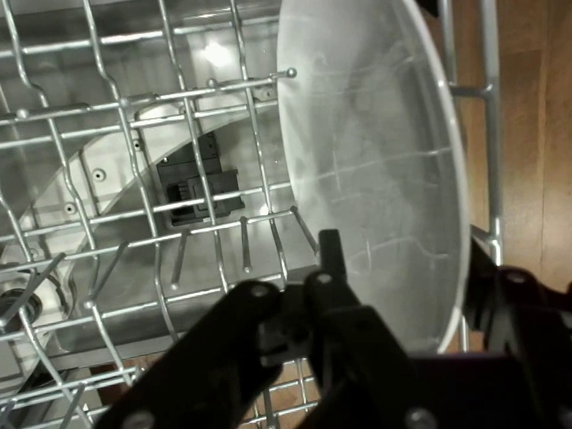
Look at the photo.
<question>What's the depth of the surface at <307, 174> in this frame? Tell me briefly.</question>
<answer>In this image, the depth of the surface at <307, 174> is roughly 11.6 inches.</answer>
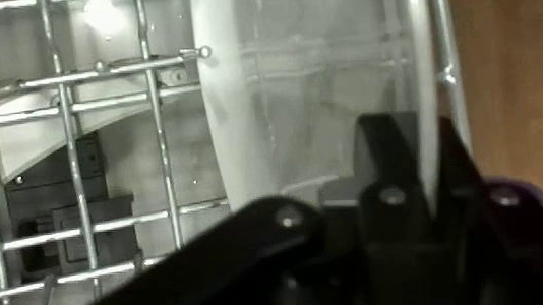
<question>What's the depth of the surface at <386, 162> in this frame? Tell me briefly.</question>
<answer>In this image, the depth of the surface at <386, 162> is roughly 5.7 inches.</answer>
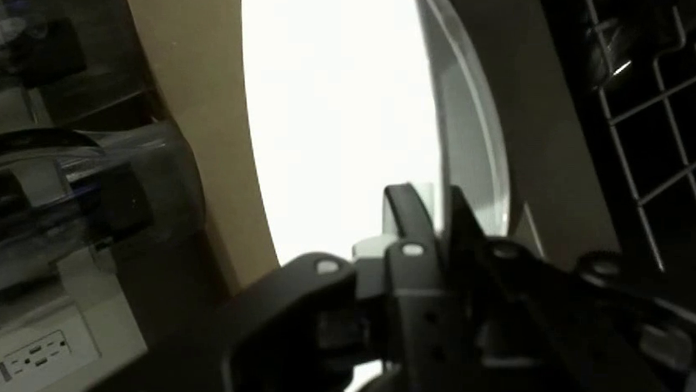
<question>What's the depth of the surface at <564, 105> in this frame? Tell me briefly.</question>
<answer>In this image, the depth of the surface at <564, 105> is roughly 9.8 inches.</answer>
